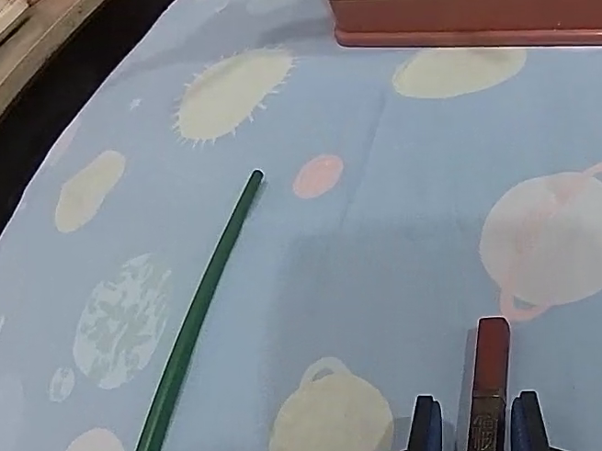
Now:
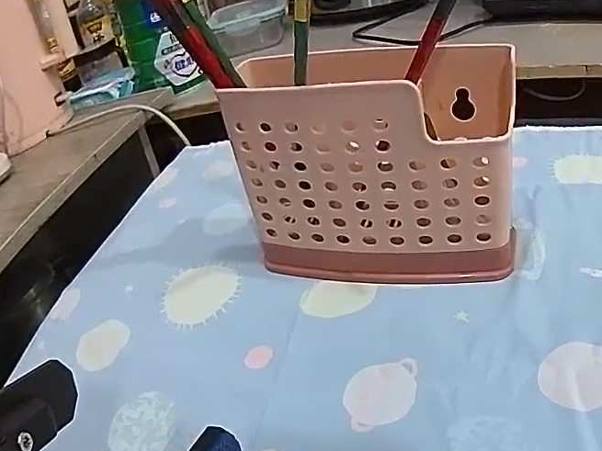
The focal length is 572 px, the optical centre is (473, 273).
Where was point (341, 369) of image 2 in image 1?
[472, 188]
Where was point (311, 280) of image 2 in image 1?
[410, 49]
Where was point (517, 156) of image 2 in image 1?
out of view
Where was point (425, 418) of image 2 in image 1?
out of view
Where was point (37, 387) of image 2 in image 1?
moved
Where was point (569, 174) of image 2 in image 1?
out of view
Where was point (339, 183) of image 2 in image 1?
out of view
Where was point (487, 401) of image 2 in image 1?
out of view
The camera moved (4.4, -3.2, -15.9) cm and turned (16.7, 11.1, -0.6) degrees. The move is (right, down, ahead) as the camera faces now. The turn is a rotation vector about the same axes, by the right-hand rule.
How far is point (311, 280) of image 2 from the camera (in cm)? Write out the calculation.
Same point in image 1: (410, 49)
Lens distortion: too large to triangulate
Estimated depth ≈ 39.3 cm
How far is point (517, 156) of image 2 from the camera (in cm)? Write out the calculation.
Same point in image 1: out of view, so can't triangulate
Estimated depth ≈ 52.0 cm
